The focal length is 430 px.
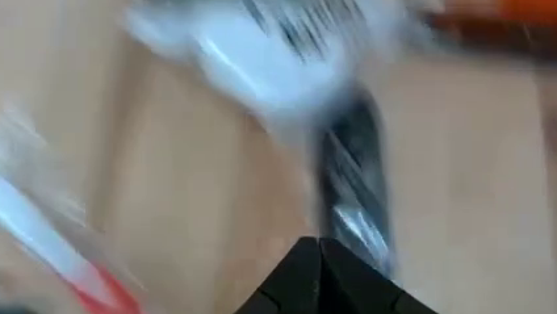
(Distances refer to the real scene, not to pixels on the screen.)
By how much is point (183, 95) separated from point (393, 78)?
0.093 meters

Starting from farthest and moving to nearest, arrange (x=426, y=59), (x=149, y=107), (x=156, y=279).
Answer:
1. (x=426, y=59)
2. (x=149, y=107)
3. (x=156, y=279)

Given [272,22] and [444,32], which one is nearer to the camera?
[272,22]

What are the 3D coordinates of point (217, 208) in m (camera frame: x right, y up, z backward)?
(-0.024, -0.020, -0.166)

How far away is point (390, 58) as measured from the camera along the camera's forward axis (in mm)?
199

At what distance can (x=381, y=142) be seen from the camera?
18.2 cm

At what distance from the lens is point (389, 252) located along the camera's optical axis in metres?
0.165

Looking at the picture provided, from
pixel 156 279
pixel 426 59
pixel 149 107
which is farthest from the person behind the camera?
pixel 426 59

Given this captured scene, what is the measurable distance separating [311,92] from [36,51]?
0.120 m

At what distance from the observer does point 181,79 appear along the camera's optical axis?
18.7 centimetres

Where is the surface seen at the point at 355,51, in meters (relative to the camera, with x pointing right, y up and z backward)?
(0.031, 0.043, -0.178)

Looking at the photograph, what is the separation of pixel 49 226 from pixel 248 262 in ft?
0.247

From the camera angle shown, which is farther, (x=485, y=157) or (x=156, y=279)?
(x=485, y=157)

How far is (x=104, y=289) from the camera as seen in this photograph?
0.494 ft

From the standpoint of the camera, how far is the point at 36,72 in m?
0.182

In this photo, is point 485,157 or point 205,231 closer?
point 205,231

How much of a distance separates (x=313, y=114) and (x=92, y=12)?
110 mm

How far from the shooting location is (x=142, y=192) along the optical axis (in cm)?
16.6

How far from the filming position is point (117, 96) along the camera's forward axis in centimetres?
18.1

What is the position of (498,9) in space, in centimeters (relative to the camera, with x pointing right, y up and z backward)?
(10.9, 7.2, -21.5)

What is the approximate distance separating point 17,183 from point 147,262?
6.0 centimetres

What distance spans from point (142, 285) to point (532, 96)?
7.37 inches

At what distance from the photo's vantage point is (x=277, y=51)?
16.8cm
